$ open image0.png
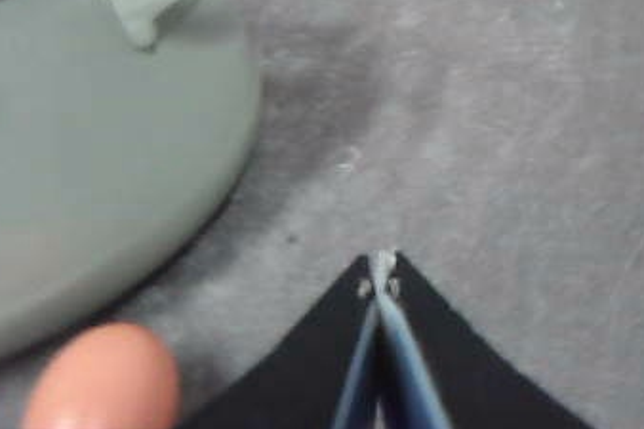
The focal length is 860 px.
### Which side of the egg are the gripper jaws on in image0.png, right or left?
right

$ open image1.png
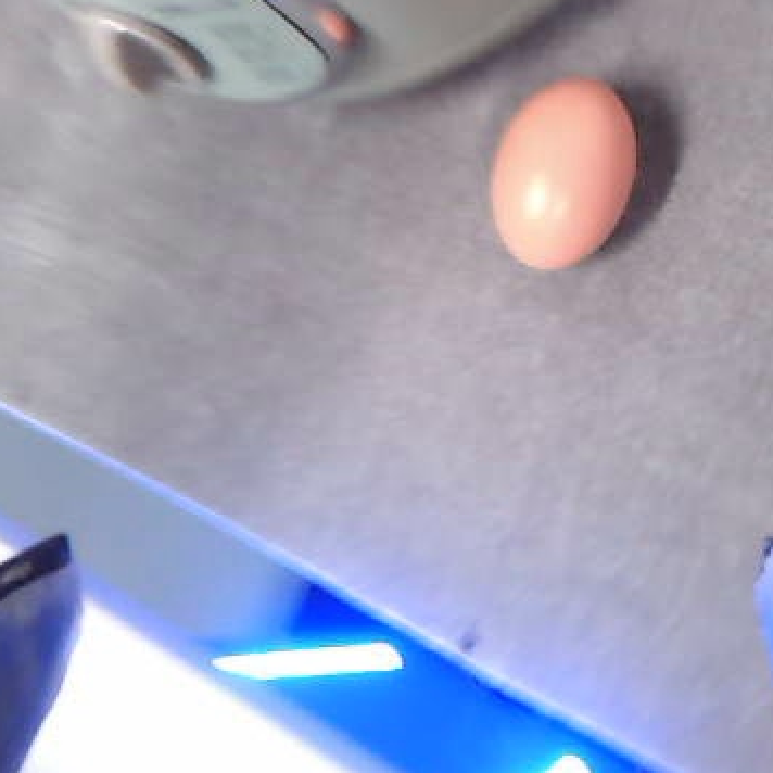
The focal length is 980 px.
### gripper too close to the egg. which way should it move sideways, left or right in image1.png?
left

